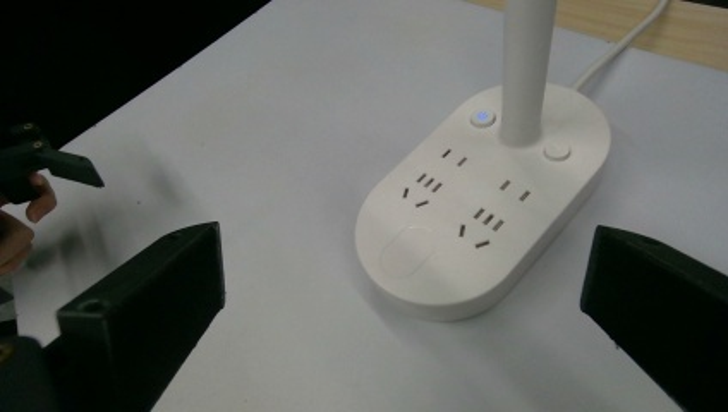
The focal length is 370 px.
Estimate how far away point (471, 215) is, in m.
0.212
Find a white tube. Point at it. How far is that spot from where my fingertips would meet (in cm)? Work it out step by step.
Where the fingertips would meet: at (392, 227), depth ≈ 11.2 cm
White tube: at (519, 119), depth ≈ 21.0 cm
Ahead = object depth - fingertip depth = 21.0 - 11.2 = 9.8 cm
Right of the fingertips ≈ 7.9 cm
Down from the fingertips ≈ -5.5 cm
Total distance = sqrt(ahead^2 + right^2 + down^2) = sqrt(9.8^2 + 7.9^2 + (-5.5)^2) = 13.7 cm
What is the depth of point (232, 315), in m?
0.258
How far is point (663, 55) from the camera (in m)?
0.271
